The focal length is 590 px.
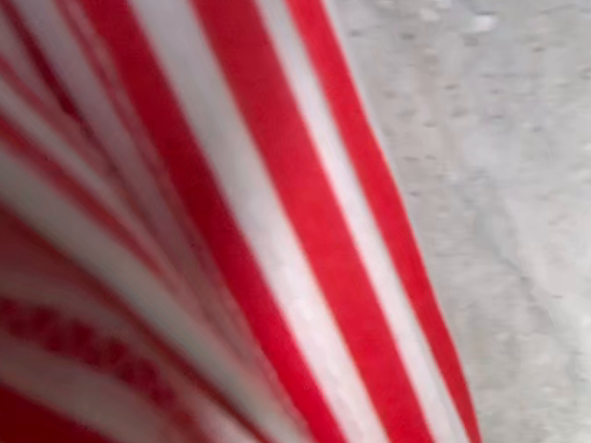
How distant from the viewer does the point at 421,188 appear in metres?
0.157

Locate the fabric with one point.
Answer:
(169, 223)

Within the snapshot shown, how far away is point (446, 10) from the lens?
152 millimetres

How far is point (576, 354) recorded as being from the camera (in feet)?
0.496

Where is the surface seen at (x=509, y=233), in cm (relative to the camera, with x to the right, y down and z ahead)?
(5.8, 0.3, 15.3)

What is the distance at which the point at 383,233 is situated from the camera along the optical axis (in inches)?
6.13

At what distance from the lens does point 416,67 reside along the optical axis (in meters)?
0.155

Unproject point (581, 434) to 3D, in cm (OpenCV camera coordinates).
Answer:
(8.3, 5.8, 15.3)

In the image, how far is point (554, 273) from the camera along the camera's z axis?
15.1cm

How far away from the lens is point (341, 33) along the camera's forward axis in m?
0.156

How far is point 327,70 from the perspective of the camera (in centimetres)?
15.4
